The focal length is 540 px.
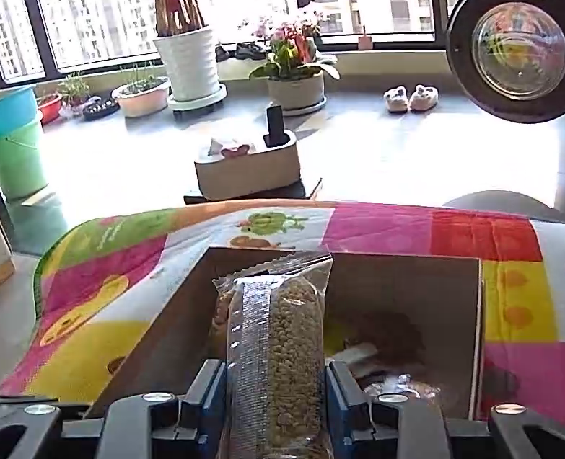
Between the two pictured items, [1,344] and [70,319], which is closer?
[70,319]

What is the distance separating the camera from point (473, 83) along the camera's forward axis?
1.682 m

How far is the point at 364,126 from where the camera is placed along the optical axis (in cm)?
222.1

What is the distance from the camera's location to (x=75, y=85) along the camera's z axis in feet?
10.977

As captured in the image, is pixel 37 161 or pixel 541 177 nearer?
pixel 541 177

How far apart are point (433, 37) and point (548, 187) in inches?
49.25

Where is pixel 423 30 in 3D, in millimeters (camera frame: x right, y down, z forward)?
(714, -1012, 2531)

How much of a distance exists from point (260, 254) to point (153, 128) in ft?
7.994

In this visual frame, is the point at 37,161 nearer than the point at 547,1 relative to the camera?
No

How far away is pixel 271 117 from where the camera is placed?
131.4 cm

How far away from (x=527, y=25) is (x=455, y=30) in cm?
24.9

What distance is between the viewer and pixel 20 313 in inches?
55.58

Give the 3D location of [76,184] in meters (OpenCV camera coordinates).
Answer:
(-0.902, -0.201, 2.234)

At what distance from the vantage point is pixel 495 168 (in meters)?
1.739

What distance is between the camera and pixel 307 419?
11.9 centimetres

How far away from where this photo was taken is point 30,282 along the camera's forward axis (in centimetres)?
155.4

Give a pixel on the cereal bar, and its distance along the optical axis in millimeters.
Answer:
(277, 380), 123 millimeters

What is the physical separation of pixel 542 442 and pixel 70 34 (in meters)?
3.965

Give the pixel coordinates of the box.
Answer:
(477, 329)
